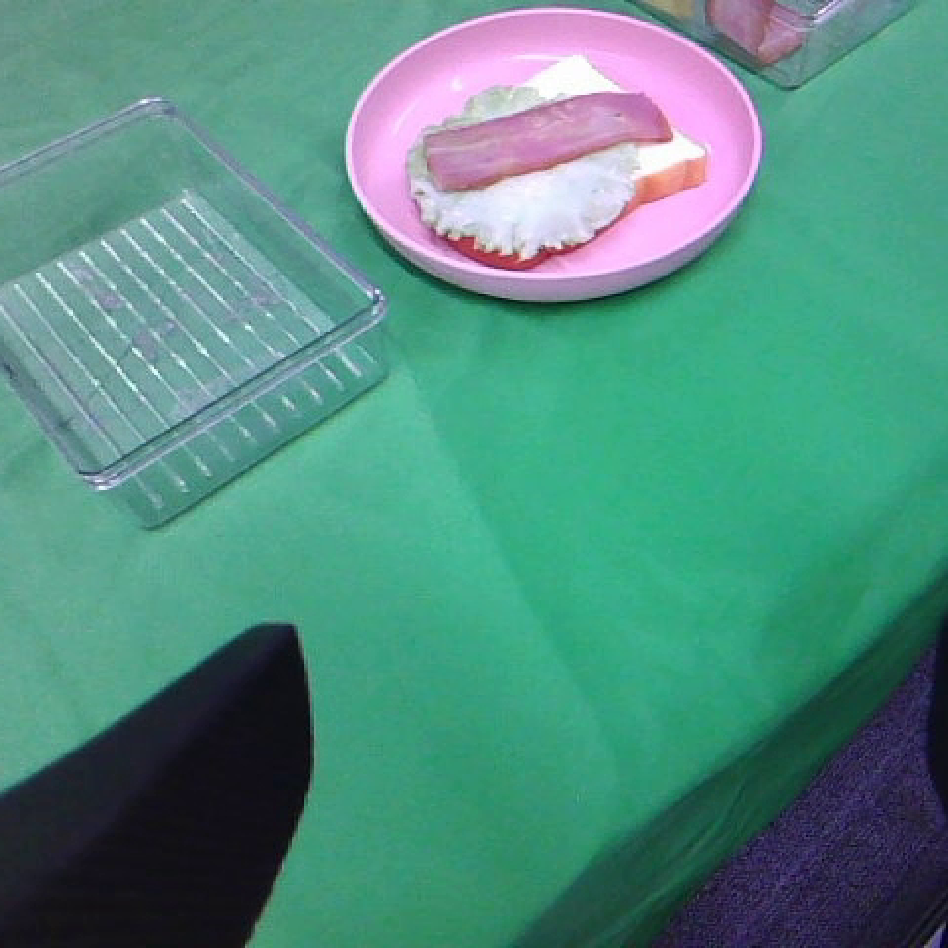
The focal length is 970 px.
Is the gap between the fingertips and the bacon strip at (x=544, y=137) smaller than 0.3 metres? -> no
